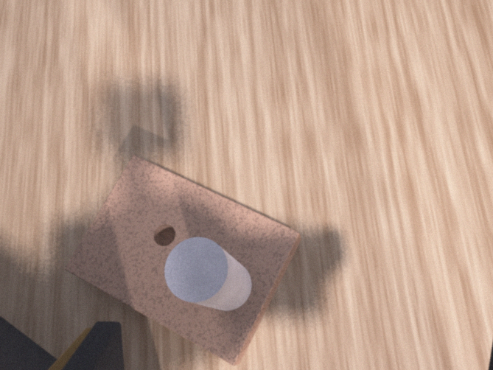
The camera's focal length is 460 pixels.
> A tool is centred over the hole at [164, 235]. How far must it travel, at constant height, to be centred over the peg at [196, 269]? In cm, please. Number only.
4.2
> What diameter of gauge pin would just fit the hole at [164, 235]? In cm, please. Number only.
1.1
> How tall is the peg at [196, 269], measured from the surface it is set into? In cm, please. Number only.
5.6
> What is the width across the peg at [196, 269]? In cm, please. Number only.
2.4
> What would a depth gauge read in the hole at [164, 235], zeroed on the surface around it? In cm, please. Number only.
0.9
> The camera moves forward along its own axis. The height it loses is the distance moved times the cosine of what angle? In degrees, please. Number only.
21
